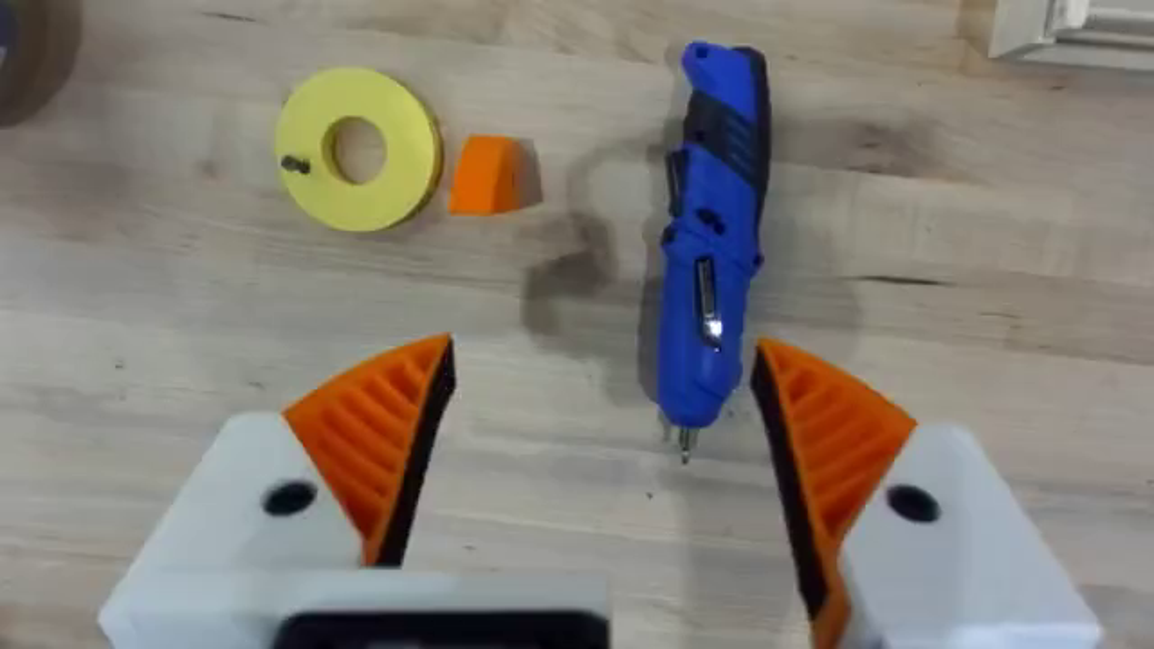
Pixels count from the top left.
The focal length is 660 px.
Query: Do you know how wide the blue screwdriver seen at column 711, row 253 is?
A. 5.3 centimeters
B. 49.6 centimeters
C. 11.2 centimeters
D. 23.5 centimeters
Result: A
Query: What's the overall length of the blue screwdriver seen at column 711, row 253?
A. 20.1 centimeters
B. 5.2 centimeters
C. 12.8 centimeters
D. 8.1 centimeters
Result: A
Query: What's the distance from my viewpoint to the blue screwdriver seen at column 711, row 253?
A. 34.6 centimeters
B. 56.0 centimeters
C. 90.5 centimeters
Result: A
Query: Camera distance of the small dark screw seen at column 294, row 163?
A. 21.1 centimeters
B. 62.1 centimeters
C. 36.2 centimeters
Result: C
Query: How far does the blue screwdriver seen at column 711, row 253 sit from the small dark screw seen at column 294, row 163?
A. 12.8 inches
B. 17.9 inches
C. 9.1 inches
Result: C
